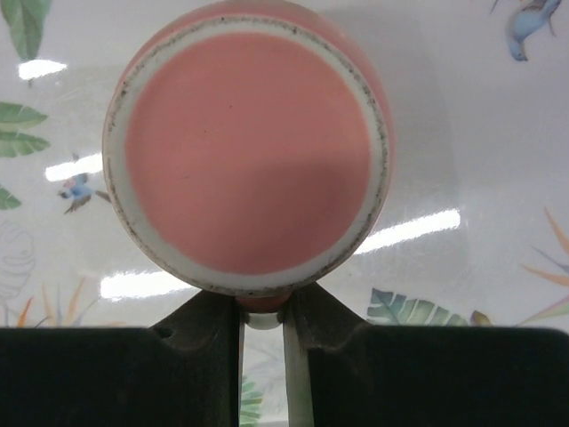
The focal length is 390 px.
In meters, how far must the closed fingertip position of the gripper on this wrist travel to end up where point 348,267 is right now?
0.069

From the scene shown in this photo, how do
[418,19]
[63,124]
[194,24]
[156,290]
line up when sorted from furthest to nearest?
[156,290] > [63,124] > [418,19] > [194,24]

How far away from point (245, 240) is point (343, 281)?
129 millimetres

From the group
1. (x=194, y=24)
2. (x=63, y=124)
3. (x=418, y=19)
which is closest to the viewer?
(x=194, y=24)

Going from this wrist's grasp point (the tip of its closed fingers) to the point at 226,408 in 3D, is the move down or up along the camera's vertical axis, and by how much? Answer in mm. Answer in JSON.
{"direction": "down", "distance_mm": 19}

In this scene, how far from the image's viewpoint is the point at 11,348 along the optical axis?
3.2 cm

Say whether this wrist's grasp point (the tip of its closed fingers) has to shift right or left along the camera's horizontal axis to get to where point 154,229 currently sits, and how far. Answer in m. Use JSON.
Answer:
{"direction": "left", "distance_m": 0.021}

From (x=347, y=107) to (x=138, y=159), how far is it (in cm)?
4.6

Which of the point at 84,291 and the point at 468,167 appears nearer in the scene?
the point at 468,167

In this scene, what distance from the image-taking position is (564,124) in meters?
0.179

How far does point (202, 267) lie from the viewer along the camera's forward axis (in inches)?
3.45

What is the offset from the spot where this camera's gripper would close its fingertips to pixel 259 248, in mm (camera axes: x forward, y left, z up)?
(-62, -2, 10)

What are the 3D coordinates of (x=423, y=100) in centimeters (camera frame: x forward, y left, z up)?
(17.8, -6.3, 5.1)

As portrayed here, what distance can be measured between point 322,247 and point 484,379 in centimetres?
5.6

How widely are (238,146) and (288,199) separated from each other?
0.052 feet

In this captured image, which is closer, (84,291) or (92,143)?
(92,143)

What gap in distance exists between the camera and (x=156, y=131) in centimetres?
8.2

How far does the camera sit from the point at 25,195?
0.203m

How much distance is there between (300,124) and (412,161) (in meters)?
0.118

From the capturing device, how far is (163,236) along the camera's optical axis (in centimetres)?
8.6

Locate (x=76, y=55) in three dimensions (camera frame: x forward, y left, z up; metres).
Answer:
(0.181, 0.100, 0.076)

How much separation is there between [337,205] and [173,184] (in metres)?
0.036

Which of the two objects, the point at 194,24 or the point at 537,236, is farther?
the point at 537,236

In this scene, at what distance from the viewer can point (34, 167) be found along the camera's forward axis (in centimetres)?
19.8

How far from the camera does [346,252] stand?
88 mm

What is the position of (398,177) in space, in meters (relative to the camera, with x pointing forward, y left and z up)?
(0.189, -0.055, 0.017)

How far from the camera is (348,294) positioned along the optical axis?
0.681 feet
